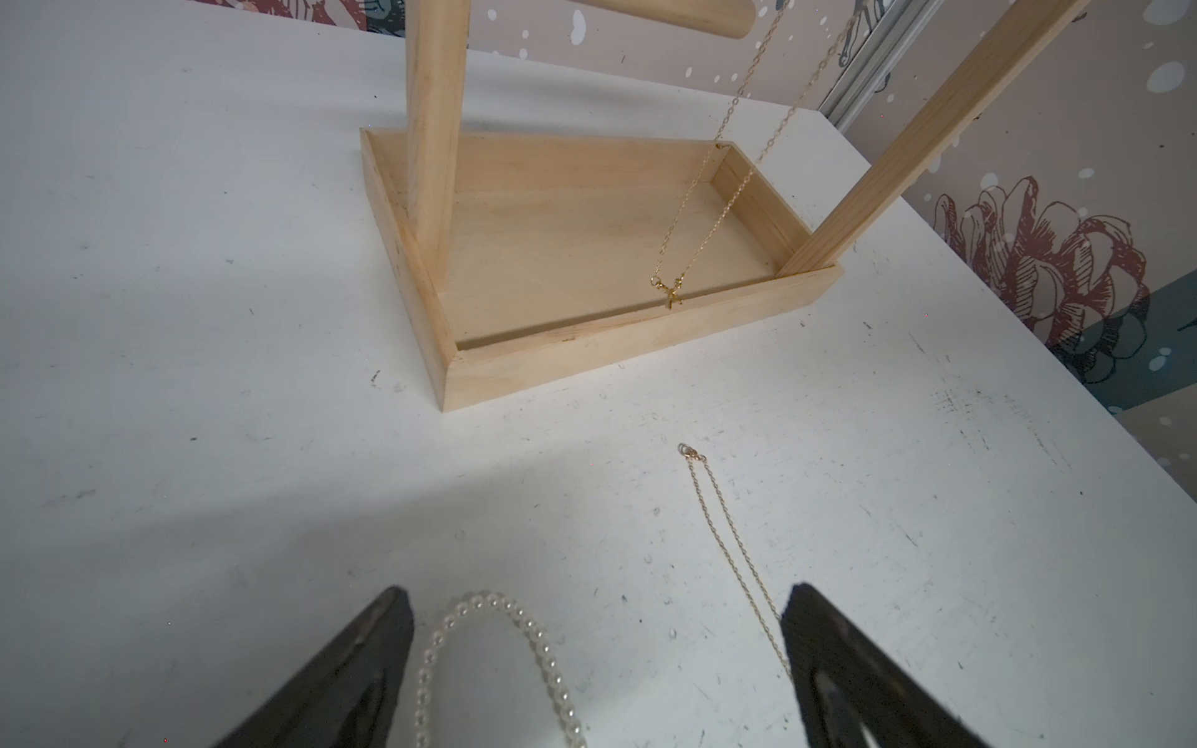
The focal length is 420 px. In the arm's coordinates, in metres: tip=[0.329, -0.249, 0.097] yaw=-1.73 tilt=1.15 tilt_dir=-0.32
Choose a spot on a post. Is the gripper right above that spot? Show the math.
Post: pixel (434, 71)
Going straight down, the gripper lands at: (521, 645)
Offset right in the image ≈ -0.068 m
Offset up in the image ≈ 0.139 m
Image right, in the arm's axes = (cos(yaw), sin(yaw)) = (cos(-1.73), sin(-1.73)) = (-0.159, -0.987)
Image up, in the arm's axes = (-sin(yaw), cos(yaw)) = (0.987, -0.159)
Move = offset right × image right + offset up × image up = -0.068 × (-0.159, -0.987) + 0.139 × (0.987, -0.159) = (0.148, 0.045) m
Target = tip + move = (0.329, -0.249) + (0.148, 0.045) = (0.477, -0.204) m
Distance to move = √(0.148² + 0.045²) = 0.155 m
Lined up (within 0.02 m)? 0.155 ≥ 0.02, so no
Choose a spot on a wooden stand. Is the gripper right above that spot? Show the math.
Wooden stand: pixel (521, 224)
Going straight down, the gripper lands at: (521, 645)
Offset right in the image ≈ -0.026 m
Offset up in the image ≈ 0.221 m
Image right, in the arm's axes = (cos(yaw), sin(yaw)) = (cos(-1.73), sin(-1.73)) = (-0.159, -0.987)
Image up, in the arm's axes = (-sin(yaw), cos(yaw)) = (0.987, -0.159)
Move = offset right × image right + offset up × image up = -0.026 × (-0.159, -0.987) + 0.221 × (0.987, -0.159) = (0.222, -0.009) m
Target = tip + move = (0.329, -0.249) + (0.222, -0.009) = (0.551, -0.258) m
Distance to move = √(0.222² + (-0.009)²) = 0.222 m
Lined up (within 0.02 m)? 0.222 ≥ 0.02, so no
